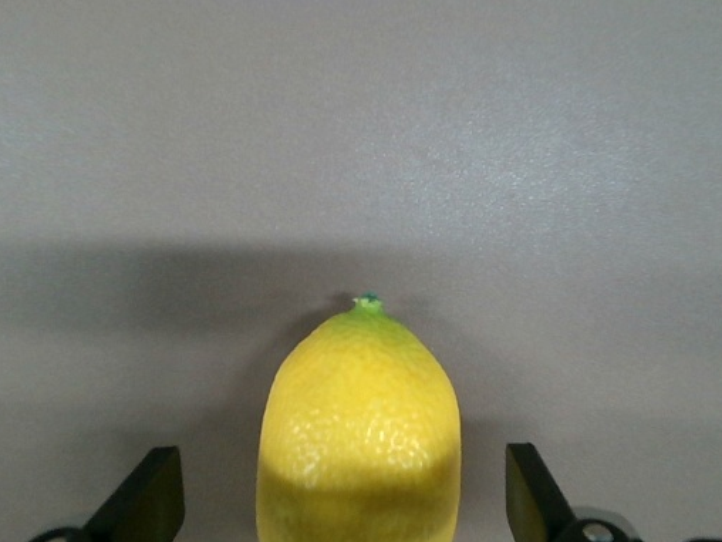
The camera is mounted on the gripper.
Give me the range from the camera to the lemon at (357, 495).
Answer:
about 13.0 centimetres
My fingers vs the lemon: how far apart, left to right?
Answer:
0.5 centimetres right
